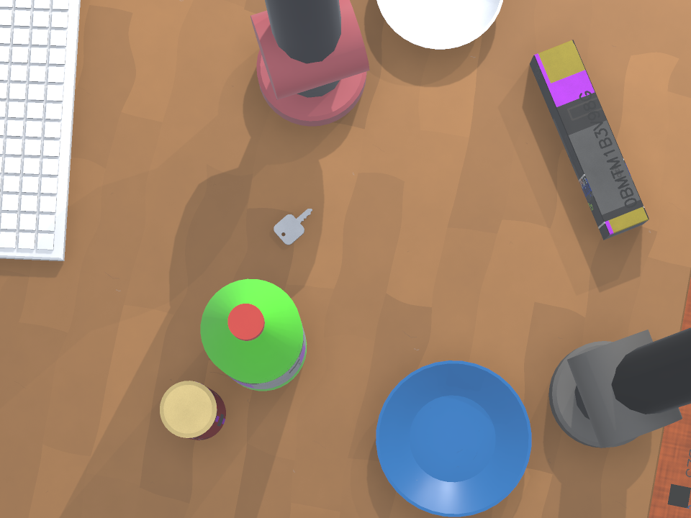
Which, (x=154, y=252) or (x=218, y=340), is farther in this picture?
(x=154, y=252)

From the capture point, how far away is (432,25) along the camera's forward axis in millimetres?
1775

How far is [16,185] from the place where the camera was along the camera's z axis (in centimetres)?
174.2

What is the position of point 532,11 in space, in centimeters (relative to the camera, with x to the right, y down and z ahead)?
(19.2, -25.4, 178.1)

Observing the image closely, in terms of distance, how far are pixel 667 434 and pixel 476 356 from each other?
30.36 inches

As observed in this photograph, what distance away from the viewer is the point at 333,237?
175.3cm

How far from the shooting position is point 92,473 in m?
1.724

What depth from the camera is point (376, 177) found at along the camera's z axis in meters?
1.760

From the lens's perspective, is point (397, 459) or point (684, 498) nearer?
point (397, 459)

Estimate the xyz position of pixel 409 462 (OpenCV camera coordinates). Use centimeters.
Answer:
(6.4, 20.2, 171.9)

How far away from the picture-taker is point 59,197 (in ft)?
5.719

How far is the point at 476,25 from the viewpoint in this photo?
1762mm

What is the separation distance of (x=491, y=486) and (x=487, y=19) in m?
0.470

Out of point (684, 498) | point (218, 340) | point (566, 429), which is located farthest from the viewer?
point (684, 498)

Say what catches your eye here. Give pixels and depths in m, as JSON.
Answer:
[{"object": "box", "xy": [588, 139], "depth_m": 1.724}, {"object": "key", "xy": [291, 227], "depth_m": 1.750}]

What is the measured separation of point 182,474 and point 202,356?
119 mm

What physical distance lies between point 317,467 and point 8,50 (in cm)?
52.6

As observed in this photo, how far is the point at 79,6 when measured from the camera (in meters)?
1.775
